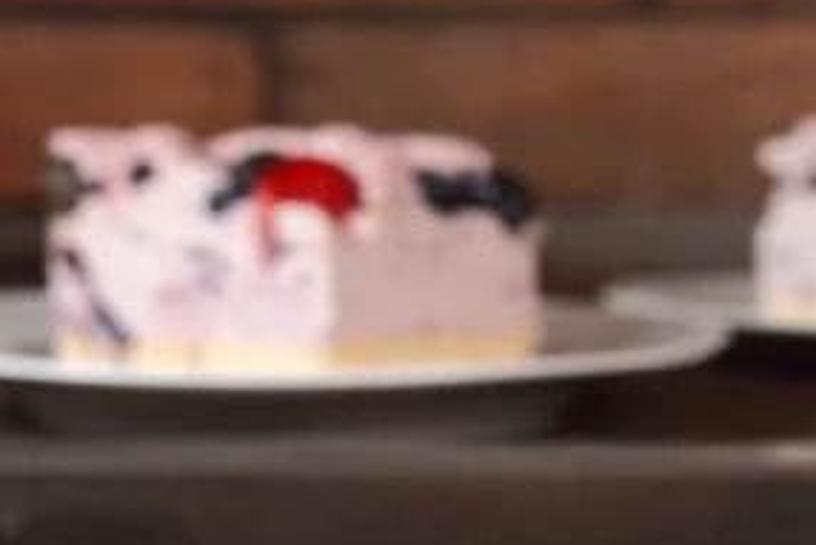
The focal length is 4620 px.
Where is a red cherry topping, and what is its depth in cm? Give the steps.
Position in the image: (309, 186)
Endpoints: (258, 178), (360, 195)
Apparent size = sqrt((360 - 258)^2 + (195 - 178)^2) = 103 px
Real size ≈ 2.3 cm
Distance = focal length * real size / apparent size = 4620 * 2.3 / 103 = 103.2 cm
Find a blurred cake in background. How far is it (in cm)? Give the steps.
Position in the image: (283, 252)
Endpoints: (49, 241), (534, 258)
Apparent size = sqrt((534 - 49)^2 + (258 - 241)^2) = 485 px
Real size ≈ 10.8 cm
Distance = focal length * real size / apparent size = 4620 * 10.8 / 485 = 102.9 cm
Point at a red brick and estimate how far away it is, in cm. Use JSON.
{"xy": [643, 87], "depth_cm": 130.2}
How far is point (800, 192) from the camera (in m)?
1.149
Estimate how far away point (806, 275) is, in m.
1.150
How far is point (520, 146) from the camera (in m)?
1.311
